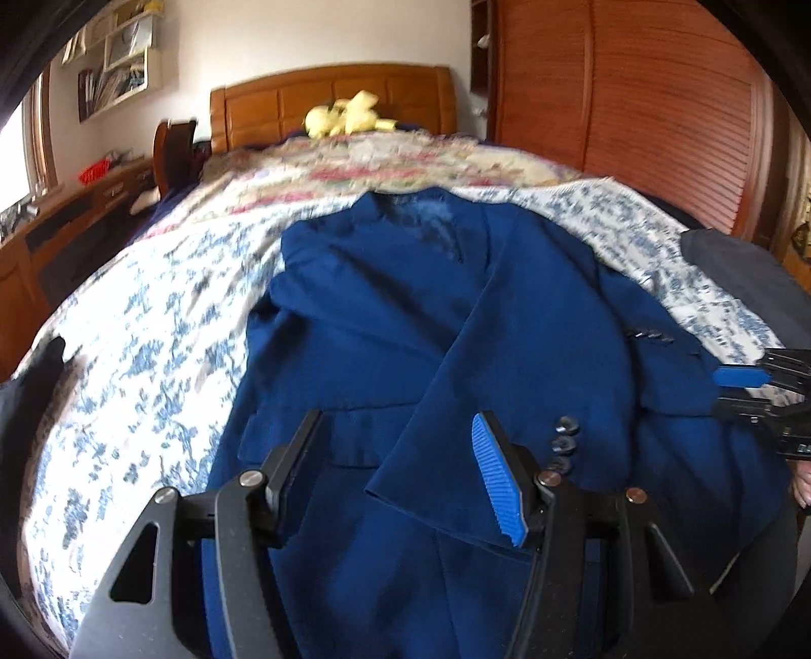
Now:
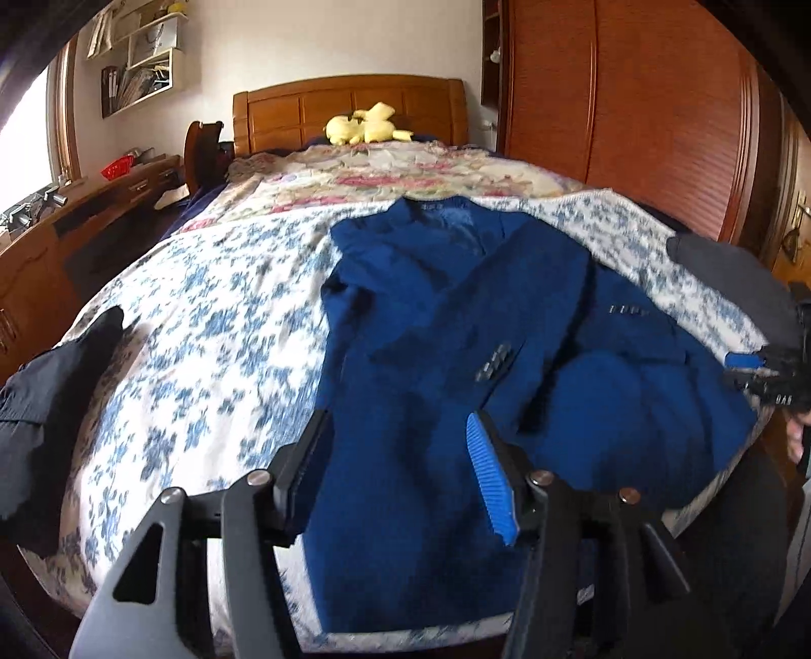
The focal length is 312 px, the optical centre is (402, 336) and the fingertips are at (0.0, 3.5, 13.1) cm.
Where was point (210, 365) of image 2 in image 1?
[128, 414]
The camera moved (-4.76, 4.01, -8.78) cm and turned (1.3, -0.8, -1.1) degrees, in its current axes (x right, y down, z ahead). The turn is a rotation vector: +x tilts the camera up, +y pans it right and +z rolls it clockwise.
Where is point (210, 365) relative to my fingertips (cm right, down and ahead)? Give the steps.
In image 1: (128, 414)
Lens distortion: too large to triangulate
Depth by eye ≈ 28.3 cm
Right of the camera ≈ -20.3 cm
Down from the camera ≈ 3.0 cm
From the fingertips = (right, down, depth) - fingertips = (-20.3, 3.0, 28.3) - (0.0, 3.5, 13.1) = (-20.3, -0.5, 15.2) cm
Is that point where the fingertips would close? no
